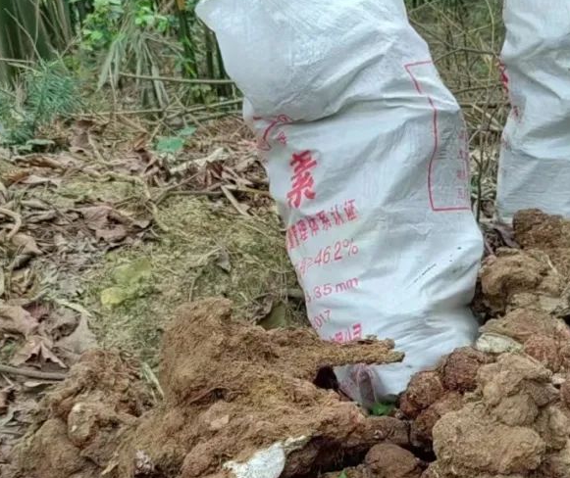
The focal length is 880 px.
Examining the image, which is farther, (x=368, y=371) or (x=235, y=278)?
(x=235, y=278)

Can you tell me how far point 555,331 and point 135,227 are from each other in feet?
3.63

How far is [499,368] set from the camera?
131 cm

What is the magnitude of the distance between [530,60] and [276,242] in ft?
2.52

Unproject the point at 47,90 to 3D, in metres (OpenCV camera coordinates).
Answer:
(-0.81, -0.51, 3.18)

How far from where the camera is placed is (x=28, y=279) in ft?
6.90

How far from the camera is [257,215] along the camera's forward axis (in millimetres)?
2360

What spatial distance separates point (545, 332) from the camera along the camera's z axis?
5.27 ft

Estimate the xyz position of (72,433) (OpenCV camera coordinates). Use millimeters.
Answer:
(-337, 311, 1430)

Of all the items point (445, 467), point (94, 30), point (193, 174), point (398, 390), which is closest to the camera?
point (445, 467)

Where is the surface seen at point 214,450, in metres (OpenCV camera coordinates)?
(-0.10, 0.30, 1.27)

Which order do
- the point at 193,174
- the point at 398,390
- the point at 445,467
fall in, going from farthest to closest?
the point at 193,174 > the point at 398,390 > the point at 445,467

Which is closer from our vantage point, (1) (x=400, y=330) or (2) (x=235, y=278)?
(1) (x=400, y=330)

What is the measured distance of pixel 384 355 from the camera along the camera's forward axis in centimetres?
153

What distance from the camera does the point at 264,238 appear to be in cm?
225

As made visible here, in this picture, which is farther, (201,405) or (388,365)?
(388,365)

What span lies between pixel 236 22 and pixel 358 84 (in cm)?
28

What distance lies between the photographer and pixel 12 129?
2845 mm

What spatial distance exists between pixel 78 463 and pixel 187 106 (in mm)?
2195

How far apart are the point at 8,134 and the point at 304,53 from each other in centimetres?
134

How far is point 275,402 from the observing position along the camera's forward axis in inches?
54.1

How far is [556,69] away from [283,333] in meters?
1.02

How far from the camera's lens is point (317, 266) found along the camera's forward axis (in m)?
1.87
